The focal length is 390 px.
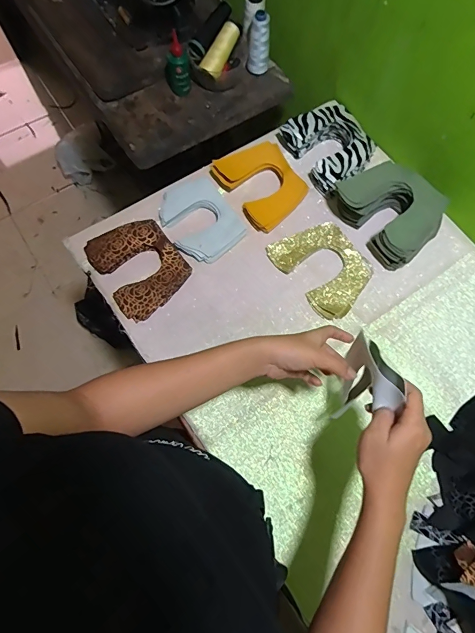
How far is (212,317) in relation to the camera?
0.659 meters

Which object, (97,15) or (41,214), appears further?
(41,214)

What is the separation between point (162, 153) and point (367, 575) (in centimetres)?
77.0

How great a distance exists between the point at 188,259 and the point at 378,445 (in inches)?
17.41

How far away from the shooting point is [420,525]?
1.773ft

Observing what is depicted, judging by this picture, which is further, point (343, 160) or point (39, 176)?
point (39, 176)

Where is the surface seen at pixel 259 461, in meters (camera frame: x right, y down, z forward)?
(0.033, 0.216, 0.575)

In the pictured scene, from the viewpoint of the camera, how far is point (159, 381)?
0.409 metres

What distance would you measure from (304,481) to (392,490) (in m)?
0.220

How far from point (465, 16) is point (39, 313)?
56.91 inches

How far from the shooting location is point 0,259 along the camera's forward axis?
5.067ft

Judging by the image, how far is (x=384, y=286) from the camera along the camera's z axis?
0.665m

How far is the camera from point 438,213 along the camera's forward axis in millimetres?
652

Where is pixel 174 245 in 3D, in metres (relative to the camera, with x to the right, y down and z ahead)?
(-0.111, -0.126, 0.685)

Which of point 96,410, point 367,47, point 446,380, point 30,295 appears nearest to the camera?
point 96,410

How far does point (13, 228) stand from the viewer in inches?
63.18

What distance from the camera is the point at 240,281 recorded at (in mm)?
680

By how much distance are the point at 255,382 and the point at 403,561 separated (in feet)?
1.049

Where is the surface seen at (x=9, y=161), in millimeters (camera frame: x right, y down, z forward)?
(-1073, -730, 1845)

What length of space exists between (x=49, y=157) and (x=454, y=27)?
1.609 metres

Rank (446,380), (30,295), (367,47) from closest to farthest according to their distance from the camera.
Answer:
(446,380)
(367,47)
(30,295)

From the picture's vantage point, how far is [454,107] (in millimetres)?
604
